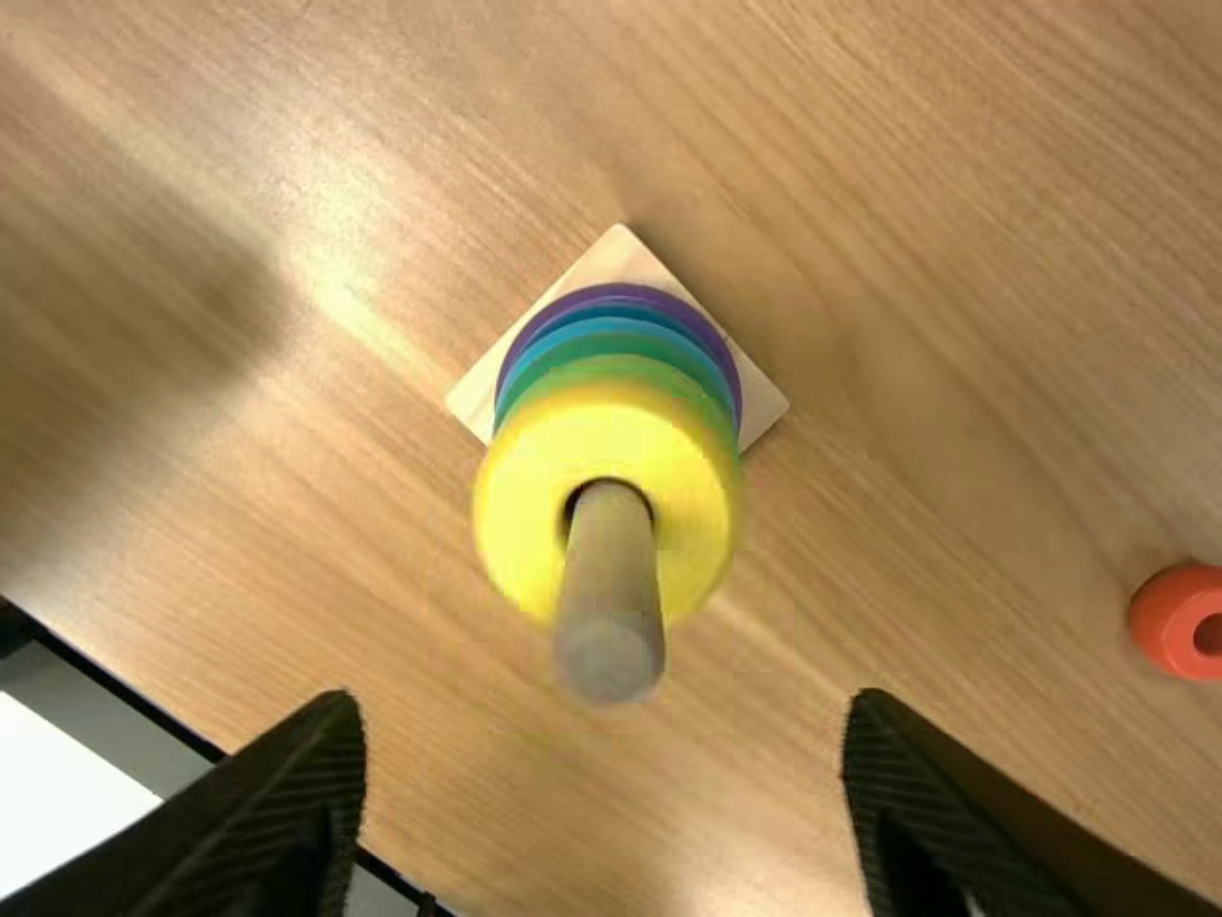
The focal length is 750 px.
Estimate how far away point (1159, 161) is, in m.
0.24
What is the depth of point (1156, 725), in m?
0.30
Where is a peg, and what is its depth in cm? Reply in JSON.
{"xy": [611, 602], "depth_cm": 9.1}
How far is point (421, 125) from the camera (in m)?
0.24
